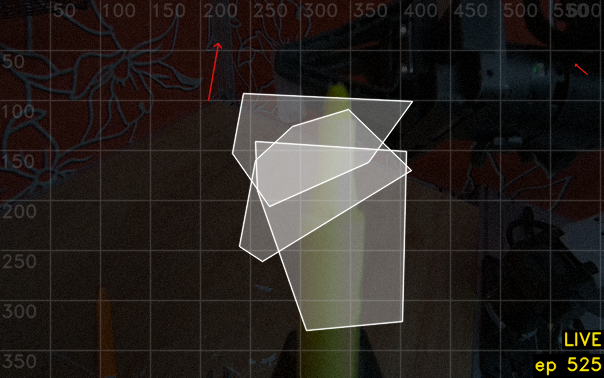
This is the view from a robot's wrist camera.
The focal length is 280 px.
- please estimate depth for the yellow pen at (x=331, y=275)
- 0.057 metres.
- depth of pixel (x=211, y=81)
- 0.794 metres.
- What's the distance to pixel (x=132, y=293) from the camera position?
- 0.389 metres.
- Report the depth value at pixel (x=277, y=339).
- 0.360 metres.
